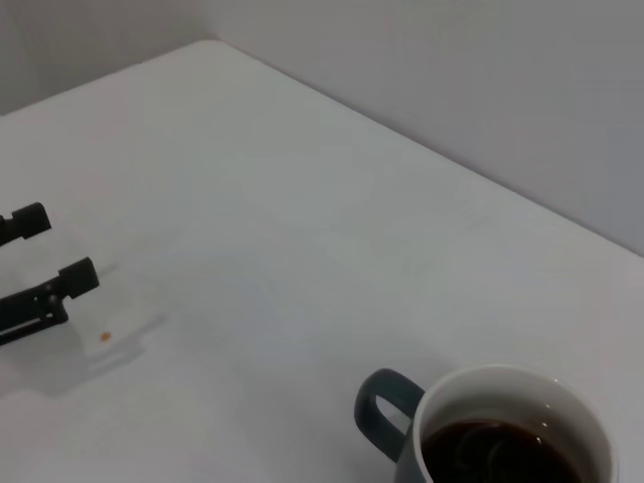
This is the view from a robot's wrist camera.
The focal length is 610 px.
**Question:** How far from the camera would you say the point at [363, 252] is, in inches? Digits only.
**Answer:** 17.4

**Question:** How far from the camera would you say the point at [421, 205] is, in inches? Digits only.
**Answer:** 18.8

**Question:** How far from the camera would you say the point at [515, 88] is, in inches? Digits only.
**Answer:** 16.6

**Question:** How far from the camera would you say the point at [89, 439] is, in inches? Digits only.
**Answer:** 13.5

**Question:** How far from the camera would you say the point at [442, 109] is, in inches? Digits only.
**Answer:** 19.3

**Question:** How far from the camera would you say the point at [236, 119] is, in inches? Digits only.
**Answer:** 22.9

